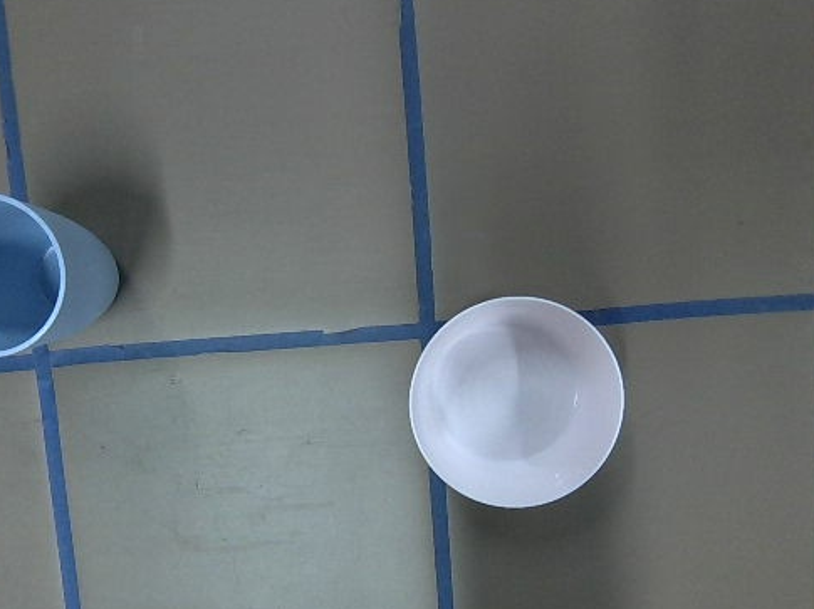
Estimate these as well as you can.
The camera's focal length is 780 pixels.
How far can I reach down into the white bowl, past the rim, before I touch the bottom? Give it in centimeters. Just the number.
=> 4.0
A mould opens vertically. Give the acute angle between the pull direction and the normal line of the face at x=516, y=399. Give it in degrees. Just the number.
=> 2
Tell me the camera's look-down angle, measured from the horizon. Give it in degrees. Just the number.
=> 88
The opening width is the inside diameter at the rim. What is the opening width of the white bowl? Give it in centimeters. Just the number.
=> 11.3
